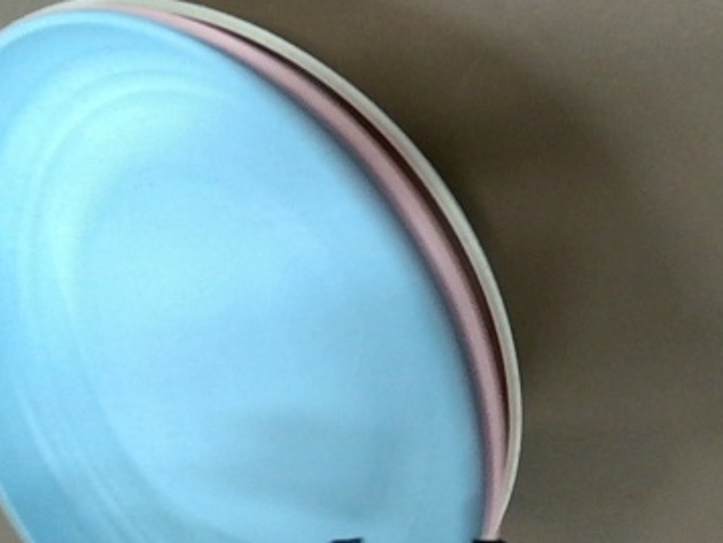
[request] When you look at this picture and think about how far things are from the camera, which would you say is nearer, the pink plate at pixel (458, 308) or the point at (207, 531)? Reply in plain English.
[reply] The pink plate at pixel (458, 308) is closer to the camera.
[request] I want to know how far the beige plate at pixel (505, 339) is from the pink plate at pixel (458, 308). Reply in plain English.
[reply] The distance is about 0.017m.
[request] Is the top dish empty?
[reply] Yes, there is nothing in the top dish.
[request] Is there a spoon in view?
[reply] No, there's no spoon.
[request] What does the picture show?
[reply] A stack of round plates or shallow bowls, with a light blue one on top of a pink one and an off-white one, sits on a plain brownish surface.
